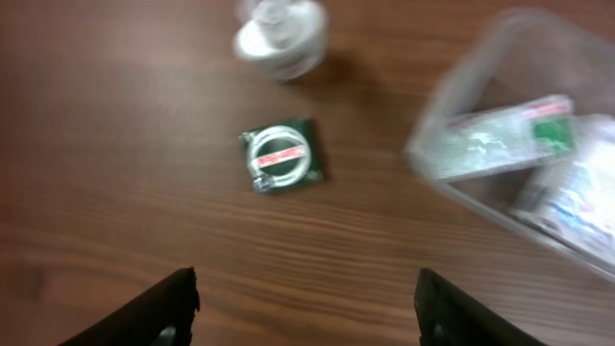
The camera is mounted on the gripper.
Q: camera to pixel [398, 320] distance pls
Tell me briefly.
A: It's 12.8 in away.
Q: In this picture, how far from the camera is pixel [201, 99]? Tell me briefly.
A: That's 12.6 in.
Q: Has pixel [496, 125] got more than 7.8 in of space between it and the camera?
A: yes
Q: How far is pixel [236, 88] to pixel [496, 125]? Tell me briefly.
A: 9.7 in
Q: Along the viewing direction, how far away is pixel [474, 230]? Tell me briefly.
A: The camera is 12.3 in from pixel [474, 230].
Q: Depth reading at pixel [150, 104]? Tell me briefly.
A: Roughly 12.8 in from the viewpoint.
